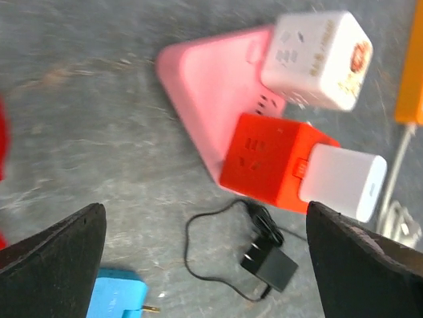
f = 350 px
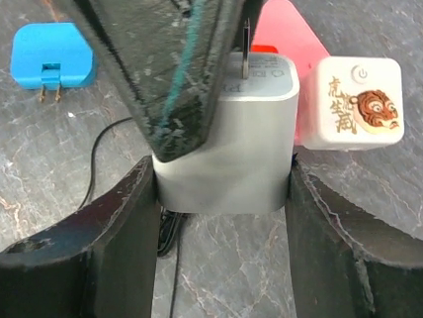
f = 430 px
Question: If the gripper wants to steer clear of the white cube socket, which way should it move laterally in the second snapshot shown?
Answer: Left

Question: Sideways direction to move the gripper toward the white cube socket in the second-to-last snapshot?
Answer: Right

